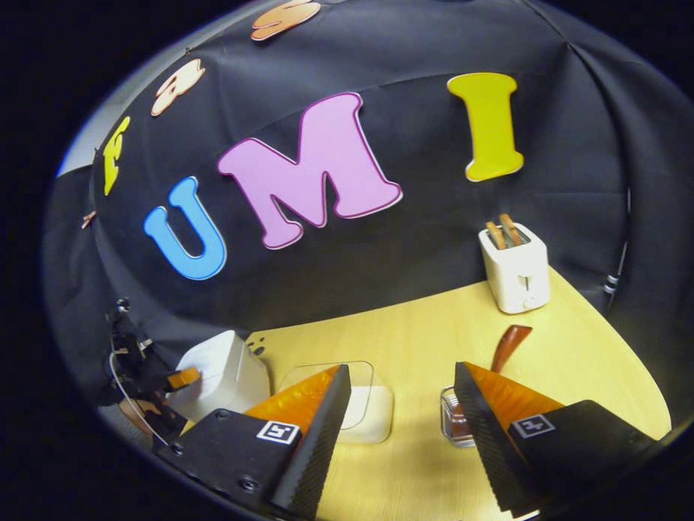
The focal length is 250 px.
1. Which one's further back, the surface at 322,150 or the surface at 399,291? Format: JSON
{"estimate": "surface at 399,291"}
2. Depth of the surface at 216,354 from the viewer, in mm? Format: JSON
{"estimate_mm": 504}
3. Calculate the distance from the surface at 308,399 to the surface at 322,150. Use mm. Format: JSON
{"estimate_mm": 483}
